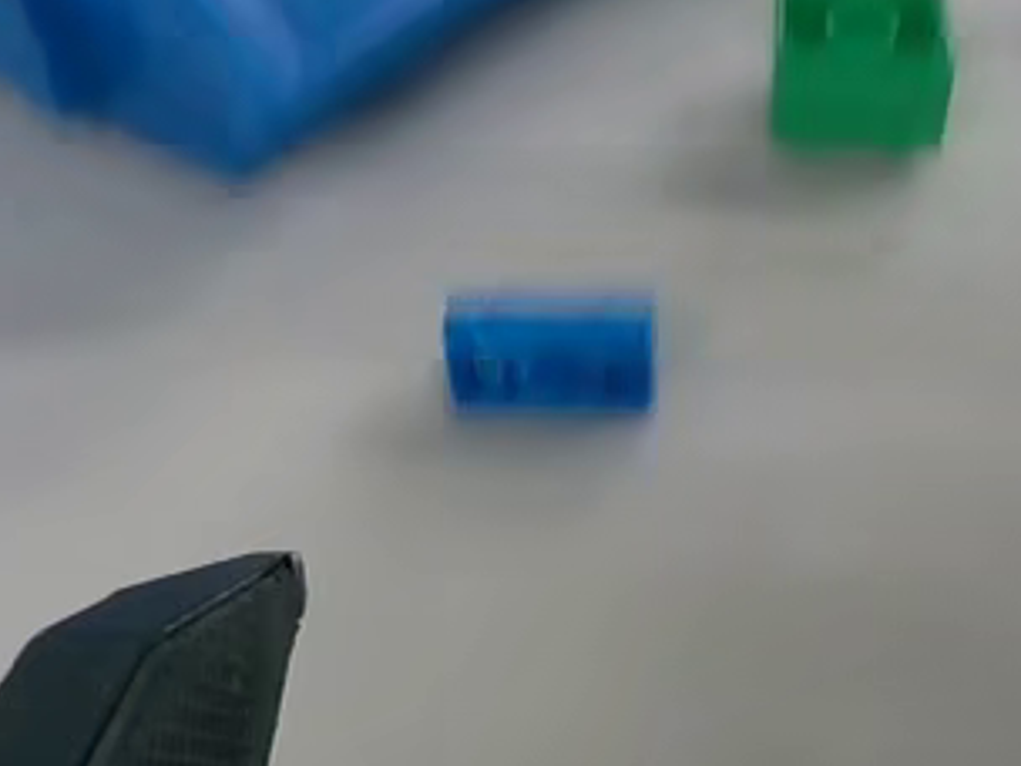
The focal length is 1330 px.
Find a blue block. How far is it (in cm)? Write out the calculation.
Location: (545, 354)
Edge pixels: (445, 354), (653, 354)
Size in pixels = 653 − 445 = 208 px
Physical size ≈ 3.2 cm
Depth = focal length × physical size ÷ size in pixels = 1330 × 3.2 ÷ 208 = 20.5 cm
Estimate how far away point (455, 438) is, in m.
0.21
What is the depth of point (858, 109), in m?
0.25
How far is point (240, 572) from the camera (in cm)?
9.2
